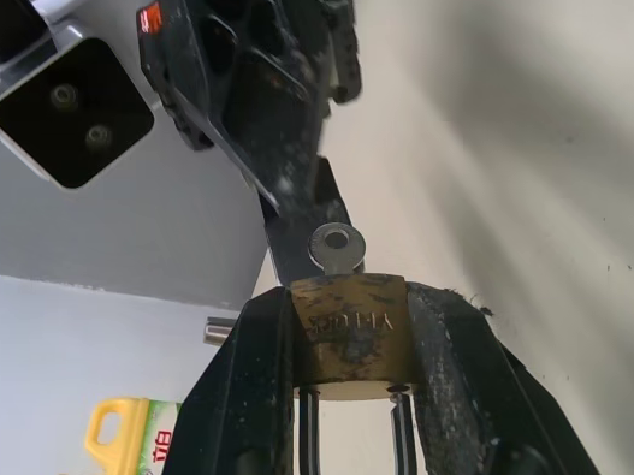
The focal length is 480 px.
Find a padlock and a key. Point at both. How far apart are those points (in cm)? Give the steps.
Padlock: at (349, 332), depth ≈ 8.6 cm
Key: at (336, 247), depth ≈ 10.1 cm
Offset across the image ≈ 1.6 cm
Depth offset = 10.1 - 8.6 = 1.5 cm
Straight-line distance = √(offset across the image² + depth offset²) = √(1.6² + 1.5²) = 2.2 cm
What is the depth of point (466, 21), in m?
0.251
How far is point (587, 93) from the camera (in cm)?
15.9
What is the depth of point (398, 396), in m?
0.091
